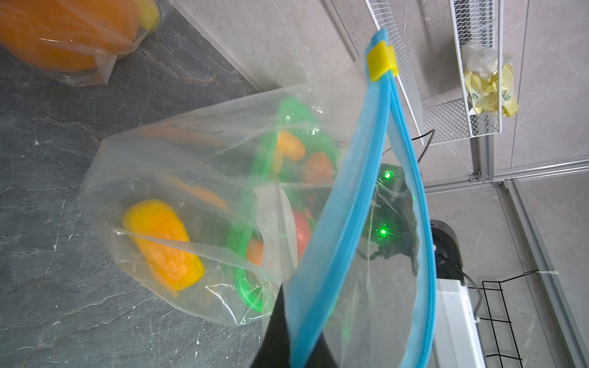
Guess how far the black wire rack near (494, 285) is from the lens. Roughly 619 mm
